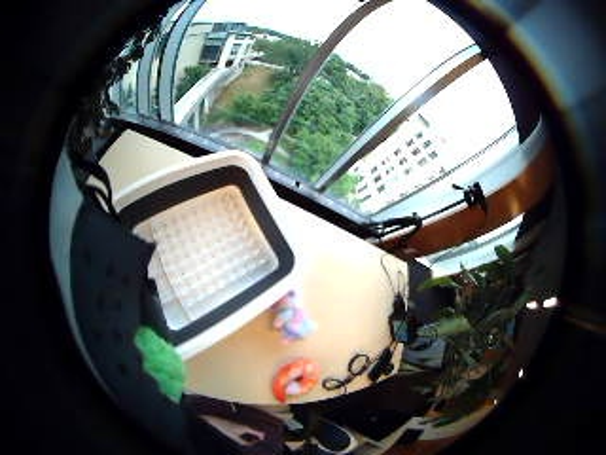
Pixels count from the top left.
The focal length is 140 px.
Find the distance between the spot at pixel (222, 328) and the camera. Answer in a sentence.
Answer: That's 15.3 cm.
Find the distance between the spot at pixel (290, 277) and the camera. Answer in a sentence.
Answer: That's 24.6 cm.
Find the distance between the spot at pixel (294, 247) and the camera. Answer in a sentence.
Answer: That's 27.8 cm.
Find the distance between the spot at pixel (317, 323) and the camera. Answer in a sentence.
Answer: That's 34.3 cm.
